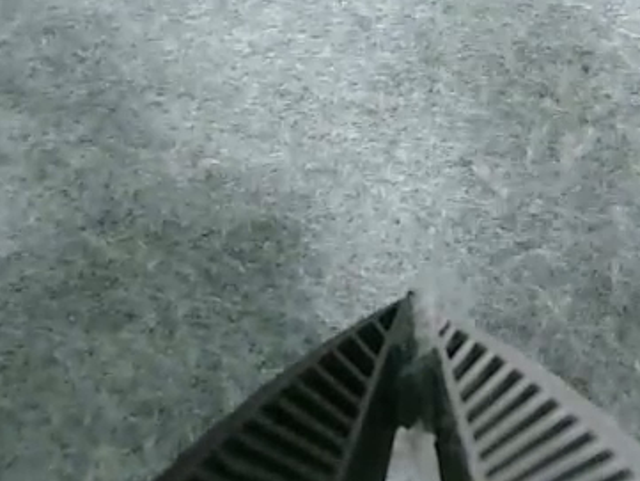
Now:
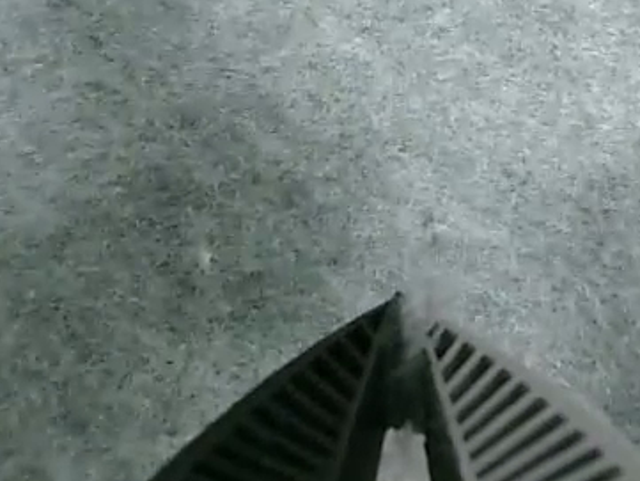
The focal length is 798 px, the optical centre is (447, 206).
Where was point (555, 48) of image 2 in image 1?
out of view
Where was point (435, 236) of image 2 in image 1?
[212, 174]
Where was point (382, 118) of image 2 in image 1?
[134, 65]
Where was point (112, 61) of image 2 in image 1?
out of view
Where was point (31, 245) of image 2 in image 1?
out of view
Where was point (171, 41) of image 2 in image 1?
out of view
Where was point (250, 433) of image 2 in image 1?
on the gripper
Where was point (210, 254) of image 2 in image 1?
out of view
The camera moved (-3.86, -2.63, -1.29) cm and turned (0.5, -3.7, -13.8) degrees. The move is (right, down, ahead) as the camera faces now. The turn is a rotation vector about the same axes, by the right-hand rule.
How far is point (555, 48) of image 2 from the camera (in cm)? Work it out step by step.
Match in image 1: out of view, so can't triangulate
Estimated depth ≈ 25.1 cm
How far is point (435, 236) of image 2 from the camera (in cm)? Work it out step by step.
Match in image 1: (212, 174)
Lens distortion: small
Corrected for the turn = (212, 174) rotated by (-0.5, 3.7, 13.8) degrees = (280, 133)
Parallax in x = 280 − 435 = -155 px
Pixels from centre = 280 − 447 = -167 px
Depth = (focal length × move right − pixels from centre × move ahead) / parallax = (798 × (-3.86) − (-167) × (-1.29)) / (-155) = (-3080.28 − 215.43) / (-155) = -3295.71 / (-155) = 21.3 cm
